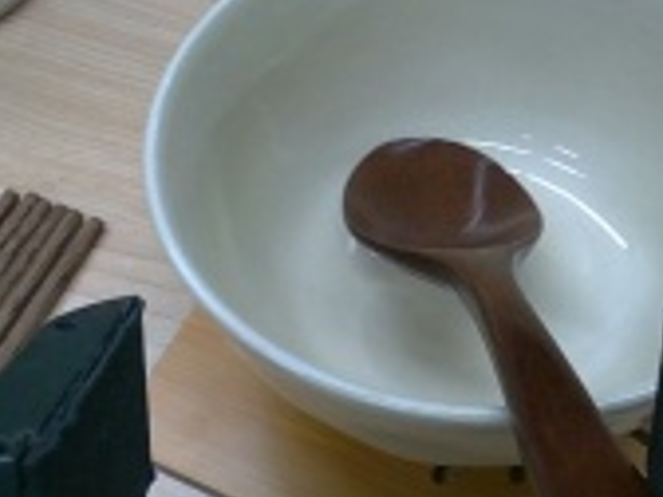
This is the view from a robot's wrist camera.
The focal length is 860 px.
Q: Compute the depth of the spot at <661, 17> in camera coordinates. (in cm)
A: Around 18.1 cm.
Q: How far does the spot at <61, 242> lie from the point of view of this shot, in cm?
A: Around 23.1 cm.
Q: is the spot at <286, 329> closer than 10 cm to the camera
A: No.
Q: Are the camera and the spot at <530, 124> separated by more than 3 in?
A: Yes.
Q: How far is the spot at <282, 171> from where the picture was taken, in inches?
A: Around 7.7 in.
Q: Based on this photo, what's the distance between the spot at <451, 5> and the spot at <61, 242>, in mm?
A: Around 118 mm.
